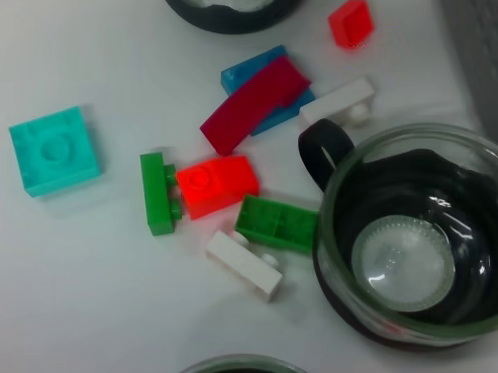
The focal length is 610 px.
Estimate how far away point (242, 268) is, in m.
0.237
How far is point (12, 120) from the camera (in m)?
0.278
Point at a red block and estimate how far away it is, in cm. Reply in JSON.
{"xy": [217, 186], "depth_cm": 24.6}
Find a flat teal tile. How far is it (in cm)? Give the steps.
Location: (56, 150)
Opposite edges: (18, 164), (92, 141)
Size in pixels = √((92 − 18)² + (164 − 141)²) = 77 px
Actual size ≈ 3.2 cm
Distance = focal length × actual size / size in pixels = 610 × 3.2 / 77 = 25.4 cm
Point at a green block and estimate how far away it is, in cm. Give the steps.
Location: (279, 224)
Opposite edges: (271, 246), (282, 202)
Size in pixels = √((282 − 271)² + (246 − 202)²) = 45 px
Actual size ≈ 1.8 cm
Distance = focal length × actual size / size in pixels = 610 × 1.8 / 45 = 24.4 cm
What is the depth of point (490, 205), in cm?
22.8
